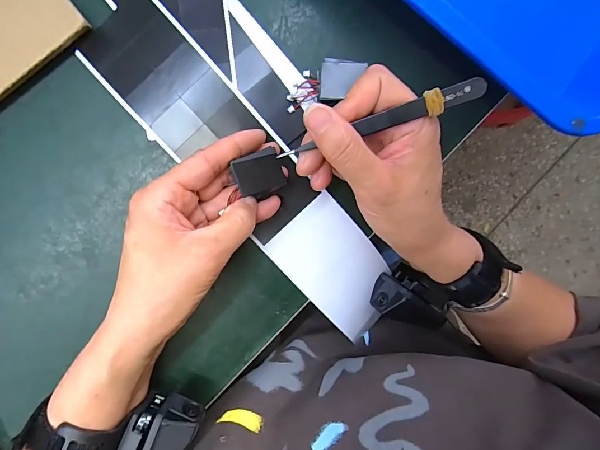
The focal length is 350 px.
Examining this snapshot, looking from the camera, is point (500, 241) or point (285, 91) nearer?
point (285, 91)

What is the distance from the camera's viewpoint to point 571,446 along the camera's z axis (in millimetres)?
193

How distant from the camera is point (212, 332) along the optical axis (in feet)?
0.899

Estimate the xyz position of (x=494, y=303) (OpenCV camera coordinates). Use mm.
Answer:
(147, 59, 275)

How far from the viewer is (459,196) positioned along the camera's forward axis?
1072 mm

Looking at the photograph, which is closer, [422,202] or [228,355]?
[422,202]

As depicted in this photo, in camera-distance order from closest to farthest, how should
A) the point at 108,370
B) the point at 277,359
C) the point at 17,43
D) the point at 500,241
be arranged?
the point at 108,370 < the point at 17,43 < the point at 277,359 < the point at 500,241

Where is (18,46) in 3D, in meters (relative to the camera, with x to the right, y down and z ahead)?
(-0.179, -0.114, 0.219)

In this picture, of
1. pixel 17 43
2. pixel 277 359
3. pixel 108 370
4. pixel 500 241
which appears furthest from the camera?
pixel 500 241

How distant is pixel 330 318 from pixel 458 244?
0.367 ft

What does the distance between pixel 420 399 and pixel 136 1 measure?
1.065ft

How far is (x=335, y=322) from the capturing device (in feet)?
0.957

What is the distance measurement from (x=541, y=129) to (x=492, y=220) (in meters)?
0.298

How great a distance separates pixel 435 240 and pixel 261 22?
0.195 metres

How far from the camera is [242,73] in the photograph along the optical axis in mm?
250

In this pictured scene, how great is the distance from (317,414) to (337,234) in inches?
5.20

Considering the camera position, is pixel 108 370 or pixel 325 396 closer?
pixel 108 370

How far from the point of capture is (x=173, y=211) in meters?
0.204

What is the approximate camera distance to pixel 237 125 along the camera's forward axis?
0.836 ft

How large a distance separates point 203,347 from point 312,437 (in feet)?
0.333

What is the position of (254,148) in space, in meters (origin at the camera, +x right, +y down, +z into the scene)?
(-0.031, -0.051, 0.235)

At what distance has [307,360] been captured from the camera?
1.035ft

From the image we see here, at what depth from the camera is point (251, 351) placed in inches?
10.95
